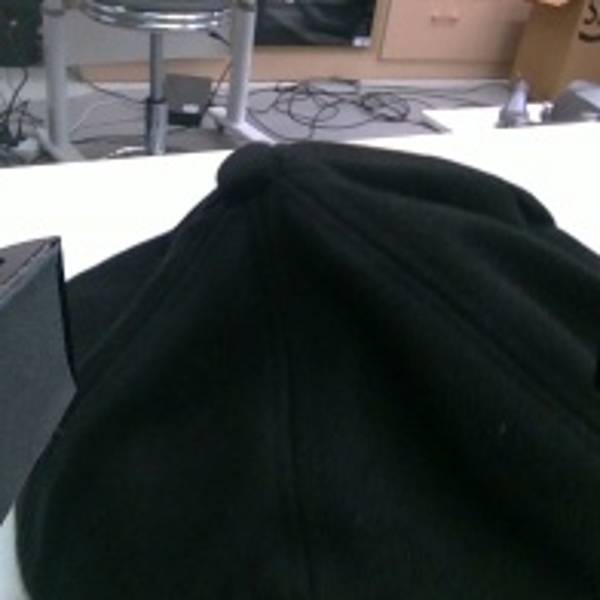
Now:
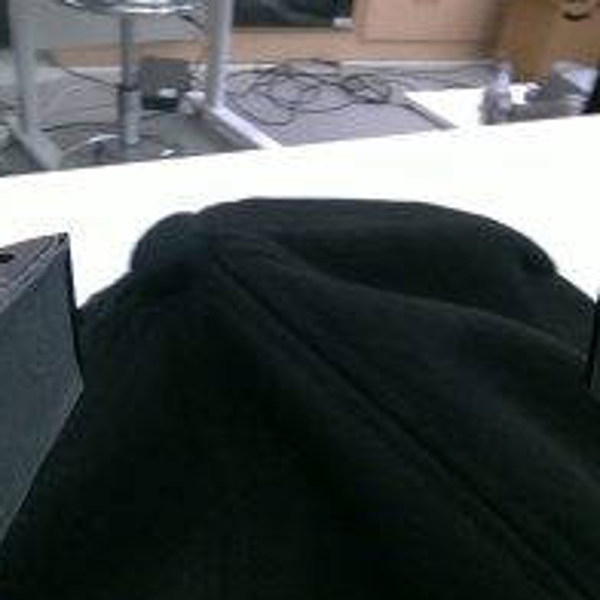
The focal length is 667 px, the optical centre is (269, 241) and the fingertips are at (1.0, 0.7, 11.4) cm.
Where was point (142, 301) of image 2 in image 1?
[228, 203]
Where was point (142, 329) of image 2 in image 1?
[229, 228]
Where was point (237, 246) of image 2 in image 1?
[302, 167]
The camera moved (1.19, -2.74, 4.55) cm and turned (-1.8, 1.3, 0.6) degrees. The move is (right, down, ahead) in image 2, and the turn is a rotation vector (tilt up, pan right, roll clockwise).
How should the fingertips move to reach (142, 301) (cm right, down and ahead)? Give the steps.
Same point in image 1: (228, 203)
Lens distortion: small
Corrected for the turn = (228, 203) rotated by (1.8, -1.3, -0.6) degrees = (212, 182)
Parallax in y = 182 - 301 = -119 px
Pixels from centre = 182 - 241 = -59 px
Depth = (focal length × move down - pixels from centre × move ahead) / parallax = (667 × (-2.74) - (-59) × 4.55) / (-119) = (-1827.58 - (-268.45)) / (-119) = -1559.13 / (-119) = 13.1 cm
Right of the camera = (x - centre x) × depth / focal length = (142 - 269) × 13.1 / 667 = -2.5 cm
Down from the camera = (y - centre y) × depth / focal length = (301 - 241) × 13.1 / 667 = 1.2 cm
From the fingertips = (right, down, depth) - fingertips = (-2.5, 1.2, 13.1) - (1.0, 0.7, 11.4) = (-3.5, 0.5, 1.7) cm
Between the fingers? no
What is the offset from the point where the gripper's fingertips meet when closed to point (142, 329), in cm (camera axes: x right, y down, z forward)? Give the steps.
Same point in image 1: (229, 228)
Lens distortion: small
Corrected for the turn = (229, 228) rotated by (1.8, -1.3, -0.6) degrees = (213, 207)
Parallax in y = 207 - 329 = -122 px
Pixels from centre = 207 - 241 = -34 px
Depth = (focal length × move down - pixels from centre × move ahead) / parallax = (667 × (-2.74) - (-34) × 4.55) / (-122) = (-1827.58 - (-154.7)) / (-122) = -1672.88 / (-122) = 13.7 cm
Right of the camera = (x - centre x) × depth / focal length = (142 - 269) × 13.7 / 667 = -2.6 cm
Down from the camera = (y - centre y) × depth / focal length = (329 - 241) × 13.7 / 667 = 1.8 cm
From the fingertips = (right, down, depth) - fingertips = (-2.6, 1.8, 13.7) - (1.0, 0.7, 11.4) = (-3.6, 1.1, 2.3) cm
Between the fingers? no
